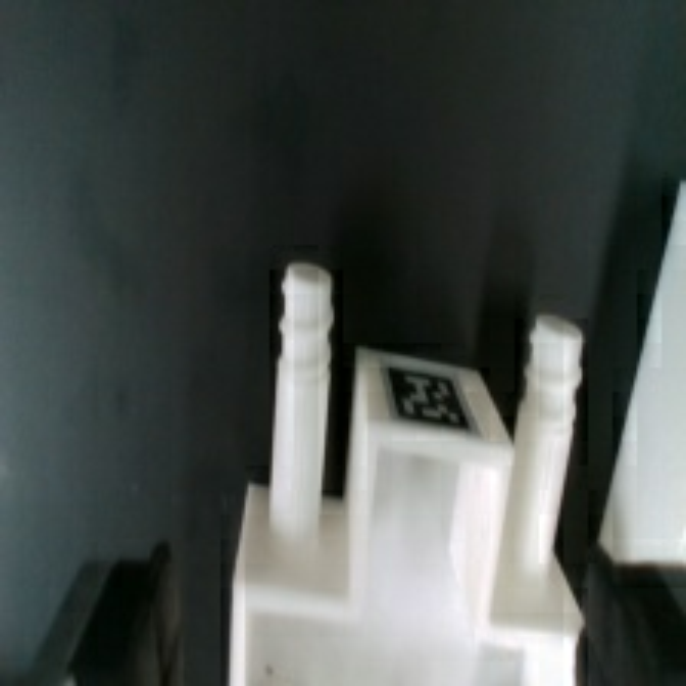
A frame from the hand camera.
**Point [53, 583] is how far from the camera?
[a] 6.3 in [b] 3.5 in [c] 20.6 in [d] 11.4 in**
a

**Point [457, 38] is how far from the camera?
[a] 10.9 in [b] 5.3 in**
b

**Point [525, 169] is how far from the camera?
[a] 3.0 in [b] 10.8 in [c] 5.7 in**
c

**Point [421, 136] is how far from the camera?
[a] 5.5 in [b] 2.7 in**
a

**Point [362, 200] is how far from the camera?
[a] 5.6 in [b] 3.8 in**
a

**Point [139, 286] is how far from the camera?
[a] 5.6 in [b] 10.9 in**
a

